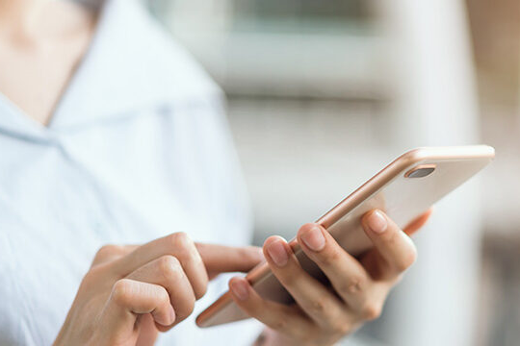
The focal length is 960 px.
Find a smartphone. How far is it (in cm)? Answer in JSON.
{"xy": [380, 194], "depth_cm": 42.8}
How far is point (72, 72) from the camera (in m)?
0.625
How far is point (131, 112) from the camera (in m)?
0.634
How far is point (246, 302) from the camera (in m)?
0.481
